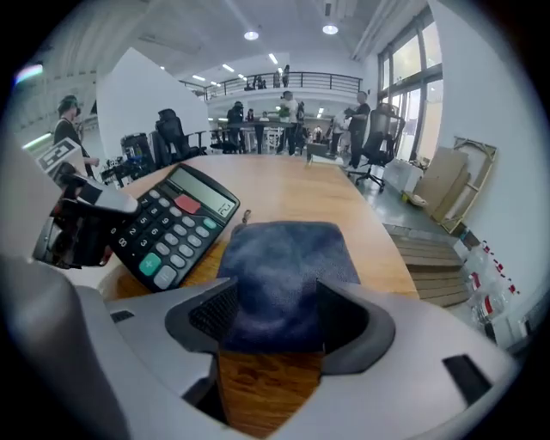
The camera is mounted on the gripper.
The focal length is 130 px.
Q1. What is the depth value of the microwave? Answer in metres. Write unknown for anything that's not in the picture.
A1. unknown

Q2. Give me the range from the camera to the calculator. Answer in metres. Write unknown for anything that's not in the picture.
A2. 0.126

